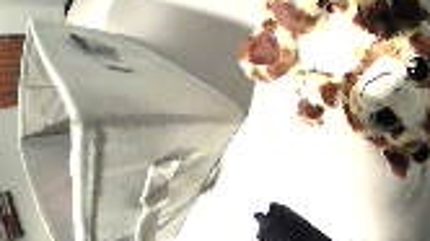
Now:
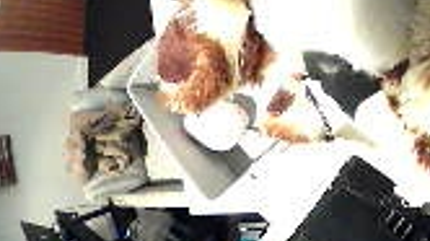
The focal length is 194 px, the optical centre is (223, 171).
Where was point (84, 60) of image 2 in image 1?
hidden
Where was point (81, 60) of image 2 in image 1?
hidden
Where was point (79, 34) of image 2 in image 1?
hidden
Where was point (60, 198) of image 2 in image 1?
out of view
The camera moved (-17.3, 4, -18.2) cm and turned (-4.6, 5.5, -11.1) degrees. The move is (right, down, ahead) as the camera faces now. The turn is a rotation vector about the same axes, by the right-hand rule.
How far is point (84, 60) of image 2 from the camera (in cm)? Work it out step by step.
In image 1: hidden, so can't triangulate
Estimated depth ~ 206.9 cm
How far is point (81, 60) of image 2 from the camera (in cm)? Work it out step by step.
In image 1: hidden, so can't triangulate
Estimated depth ~ 203.4 cm
